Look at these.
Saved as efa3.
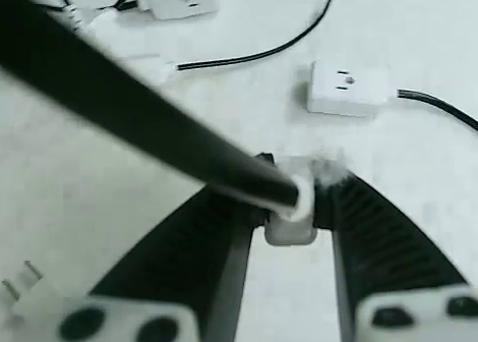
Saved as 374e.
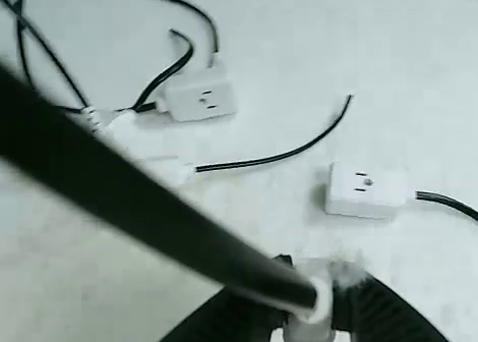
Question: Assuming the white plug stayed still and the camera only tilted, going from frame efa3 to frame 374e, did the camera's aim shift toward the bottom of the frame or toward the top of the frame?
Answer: Toward the top of the frame.

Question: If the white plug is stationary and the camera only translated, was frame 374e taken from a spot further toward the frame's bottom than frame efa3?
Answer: No.

